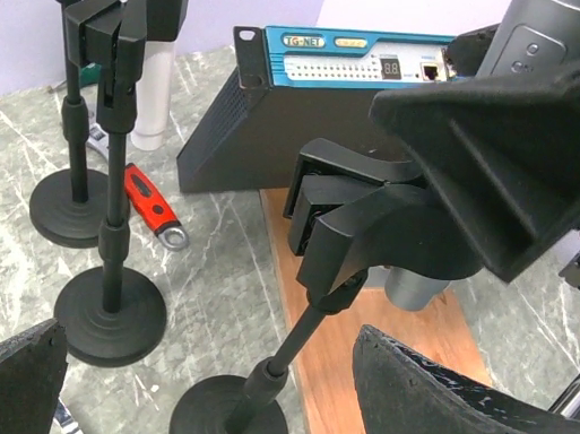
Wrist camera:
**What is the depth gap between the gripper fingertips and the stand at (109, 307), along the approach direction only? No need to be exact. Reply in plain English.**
Estimated 189 millimetres.

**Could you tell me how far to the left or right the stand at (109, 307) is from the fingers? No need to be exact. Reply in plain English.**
Should be 111 millimetres to the left.

